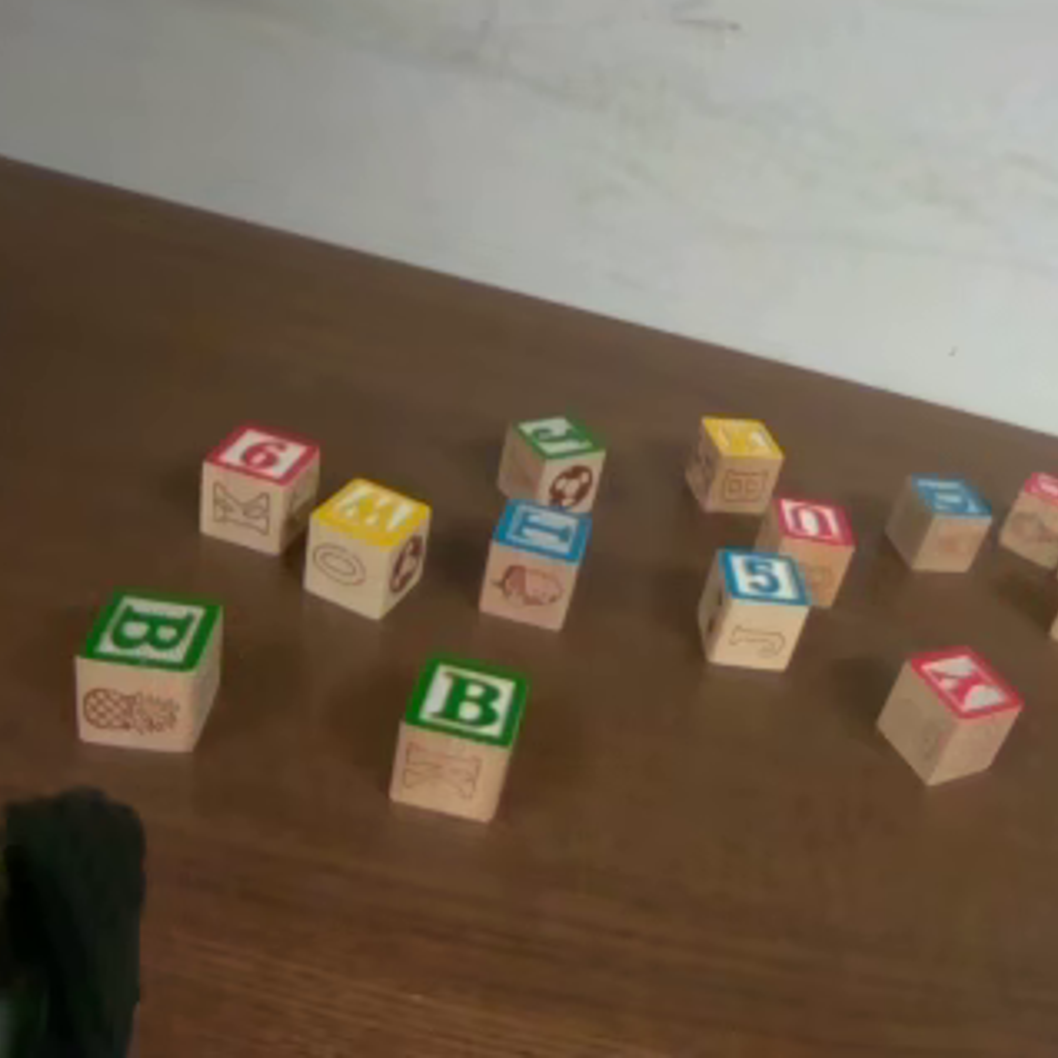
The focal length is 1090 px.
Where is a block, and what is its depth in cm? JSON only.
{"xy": [151, 653], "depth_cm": 28.5}
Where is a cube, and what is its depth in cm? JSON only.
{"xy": [460, 723], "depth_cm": 29.1}
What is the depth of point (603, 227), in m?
0.603
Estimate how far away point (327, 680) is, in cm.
33.5
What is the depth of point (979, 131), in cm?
55.8
